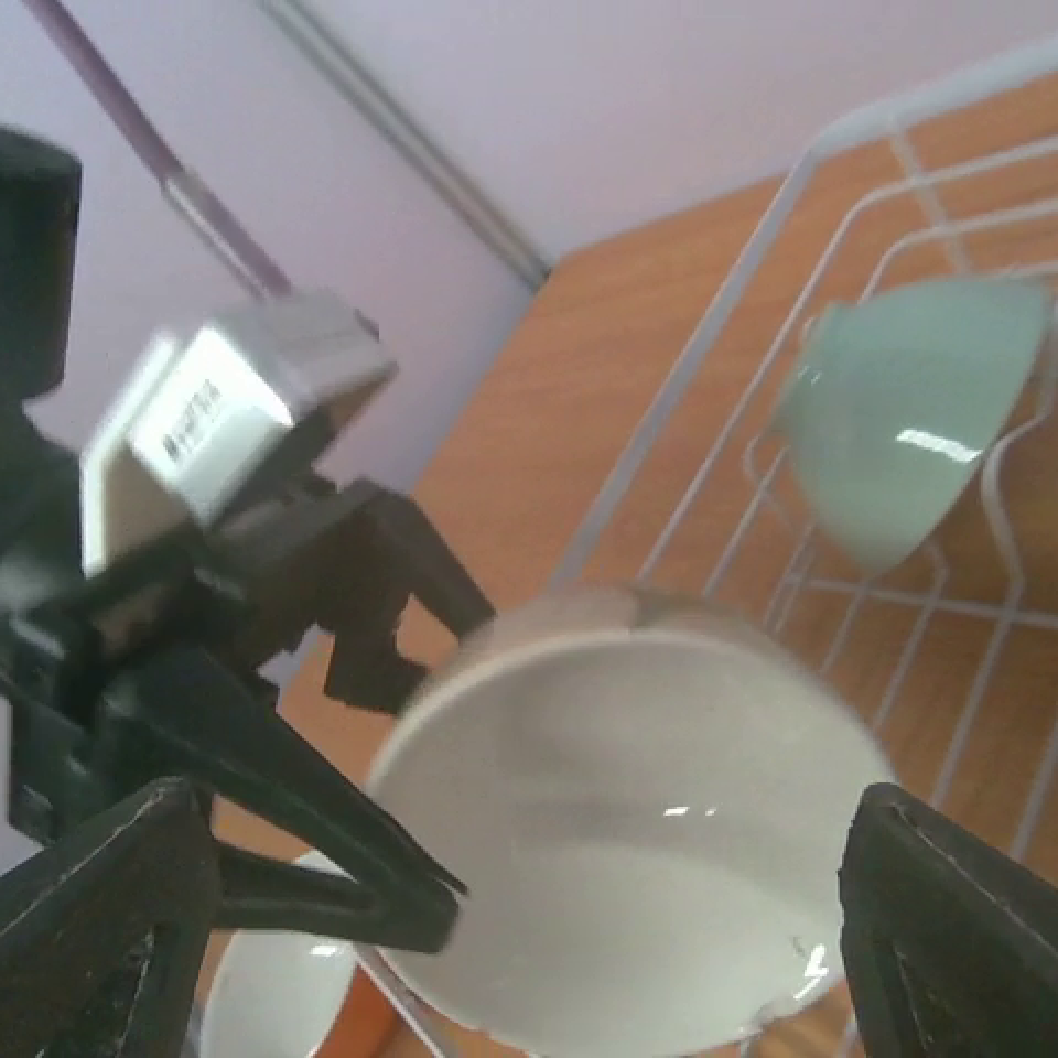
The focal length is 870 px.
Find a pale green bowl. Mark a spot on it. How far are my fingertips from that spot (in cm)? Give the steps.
Where the fingertips would meet: pixel (528, 830), depth: about 9.5 cm
Pale green bowl: pixel (904, 391), depth: about 28.4 cm
Ahead = object depth - fingertip depth = 28.4 - 9.5 = 18.9 cm
Right of the fingertips: about 12.5 cm
Down from the fingertips: about -7.7 cm
Total distance = sqrt(ahead^2 + right^2 + down^2) = sqrt(18.9^2 + 12.5^2 + (-7.7)^2) = 23.9 cm
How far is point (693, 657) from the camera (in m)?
0.161
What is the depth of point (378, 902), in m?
0.172
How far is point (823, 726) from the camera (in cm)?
16.6
